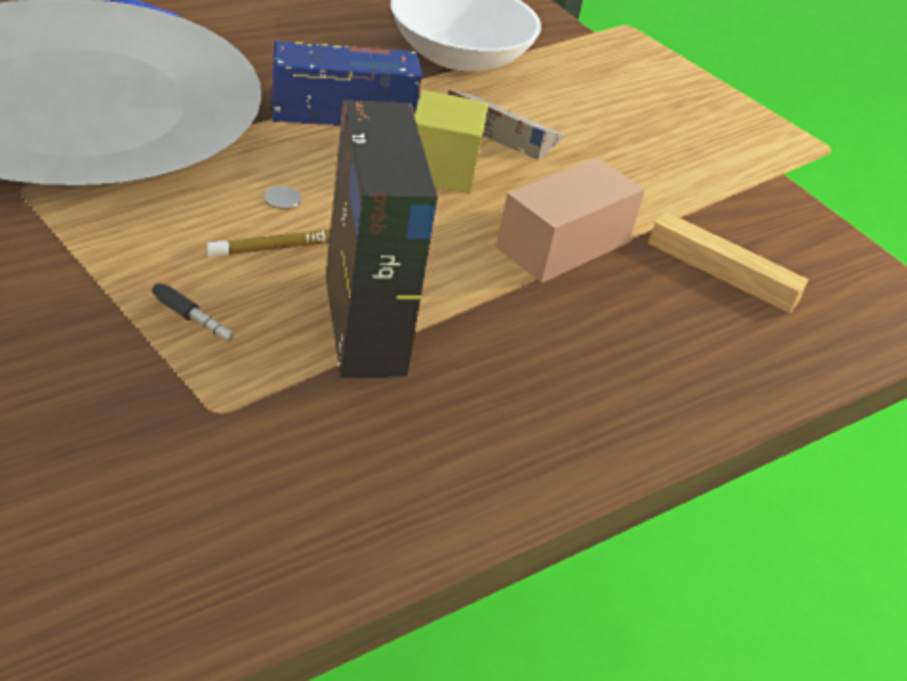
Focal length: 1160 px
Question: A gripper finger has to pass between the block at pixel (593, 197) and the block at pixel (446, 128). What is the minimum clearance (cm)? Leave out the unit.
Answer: 5.3

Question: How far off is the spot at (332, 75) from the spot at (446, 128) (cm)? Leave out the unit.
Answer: 10.0

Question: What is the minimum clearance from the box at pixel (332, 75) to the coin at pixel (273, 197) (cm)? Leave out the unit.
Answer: 8.2

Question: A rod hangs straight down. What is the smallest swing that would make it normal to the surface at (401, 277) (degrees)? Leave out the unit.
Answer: 90

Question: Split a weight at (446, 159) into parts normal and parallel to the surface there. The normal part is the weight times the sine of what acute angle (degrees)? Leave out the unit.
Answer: 0

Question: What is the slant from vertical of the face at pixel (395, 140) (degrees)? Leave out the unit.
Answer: 90

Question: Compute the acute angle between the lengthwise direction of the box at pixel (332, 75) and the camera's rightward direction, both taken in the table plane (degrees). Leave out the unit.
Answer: 8

